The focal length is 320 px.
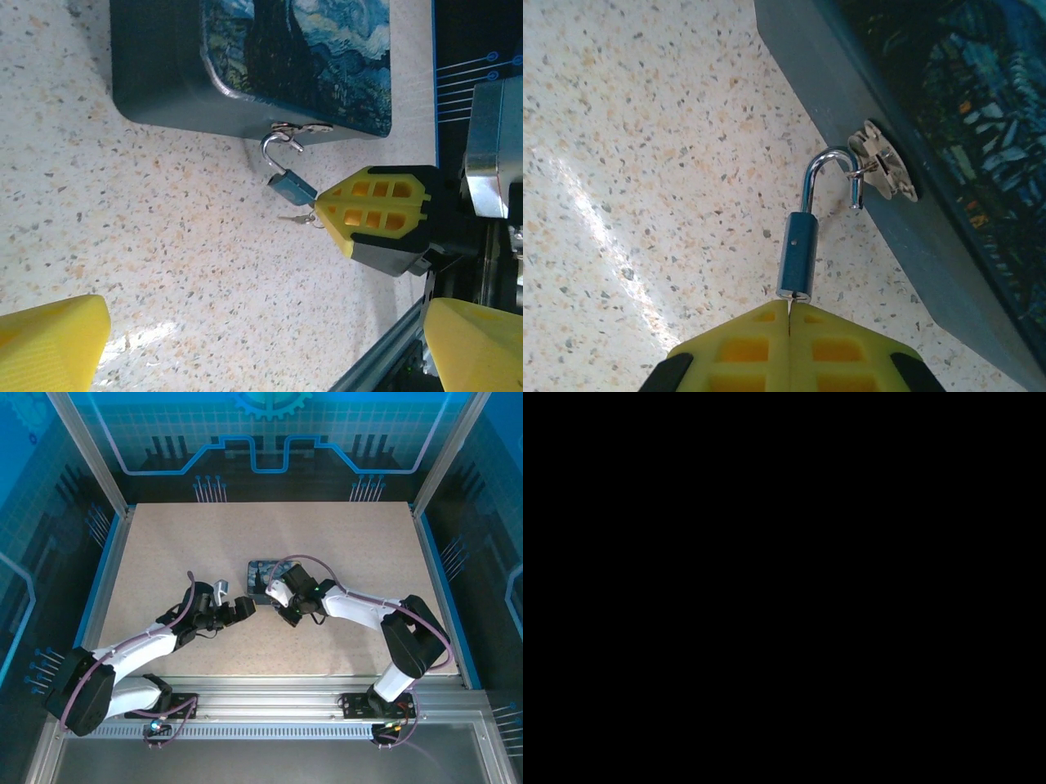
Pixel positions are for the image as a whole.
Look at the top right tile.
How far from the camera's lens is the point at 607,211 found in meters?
0.138

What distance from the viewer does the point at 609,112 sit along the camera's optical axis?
0.456ft

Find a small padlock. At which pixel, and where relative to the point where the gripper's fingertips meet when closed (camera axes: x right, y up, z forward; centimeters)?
(797, 253), offset (0.2, 1.9, 0.0)

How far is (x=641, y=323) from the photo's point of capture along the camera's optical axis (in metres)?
0.137

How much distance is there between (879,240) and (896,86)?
0.087 m

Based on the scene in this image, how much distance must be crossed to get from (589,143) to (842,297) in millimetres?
130

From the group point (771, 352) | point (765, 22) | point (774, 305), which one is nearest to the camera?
point (771, 352)

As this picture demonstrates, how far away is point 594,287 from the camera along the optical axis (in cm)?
13.7

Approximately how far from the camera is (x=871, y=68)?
6.7cm

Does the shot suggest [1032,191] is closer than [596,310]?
Yes

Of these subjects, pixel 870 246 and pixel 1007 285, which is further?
pixel 870 246

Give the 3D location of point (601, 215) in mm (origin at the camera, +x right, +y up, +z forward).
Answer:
(-80, -7, 138)

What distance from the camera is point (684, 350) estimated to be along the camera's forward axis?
2.57 inches

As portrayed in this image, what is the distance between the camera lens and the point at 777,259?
140 millimetres

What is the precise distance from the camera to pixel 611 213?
0.138m

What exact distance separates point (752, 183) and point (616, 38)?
0.088 m

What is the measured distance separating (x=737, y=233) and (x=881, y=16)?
3.90 inches

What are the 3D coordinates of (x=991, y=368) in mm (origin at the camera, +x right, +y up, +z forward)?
(92, -75, 141)
